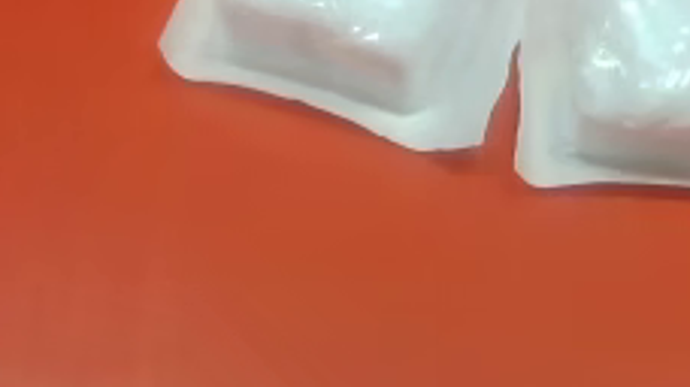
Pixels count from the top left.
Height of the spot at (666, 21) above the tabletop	0.031 m.
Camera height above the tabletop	0.355 m.
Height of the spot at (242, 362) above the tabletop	0.000 m.
